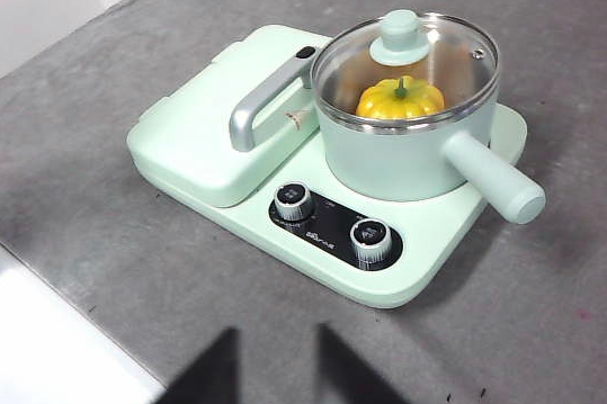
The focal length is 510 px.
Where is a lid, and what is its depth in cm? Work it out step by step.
Position in the image: (442, 51)
Edges: (312, 72), (498, 72)
Span in pixels = 498 - 312 = 186 px
Actual span ≈ 15.6 cm
Distance from the camera = focal length * actual span / span in pixels = 510 * 15.6 / 186 = 42.8 cm
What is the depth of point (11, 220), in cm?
63.3
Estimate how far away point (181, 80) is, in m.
0.77
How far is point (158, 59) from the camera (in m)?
0.82
